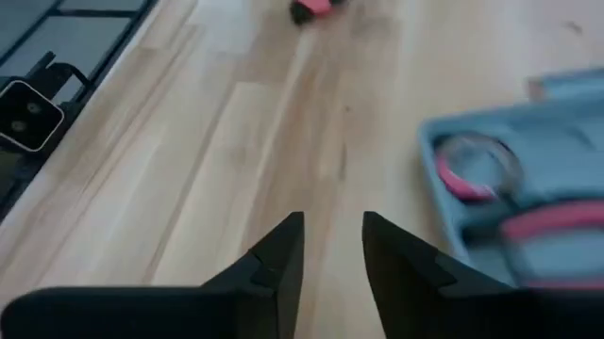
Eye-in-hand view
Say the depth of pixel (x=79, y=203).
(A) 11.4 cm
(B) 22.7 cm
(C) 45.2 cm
B
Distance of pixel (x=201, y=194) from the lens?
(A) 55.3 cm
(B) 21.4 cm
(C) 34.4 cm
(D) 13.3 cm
B
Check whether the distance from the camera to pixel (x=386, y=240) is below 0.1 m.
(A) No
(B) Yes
B
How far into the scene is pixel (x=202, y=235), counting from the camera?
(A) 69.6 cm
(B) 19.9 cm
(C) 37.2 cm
B
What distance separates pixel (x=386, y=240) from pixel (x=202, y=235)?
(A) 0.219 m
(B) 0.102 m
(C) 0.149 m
C
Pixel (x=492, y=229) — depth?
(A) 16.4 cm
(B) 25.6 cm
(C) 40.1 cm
A
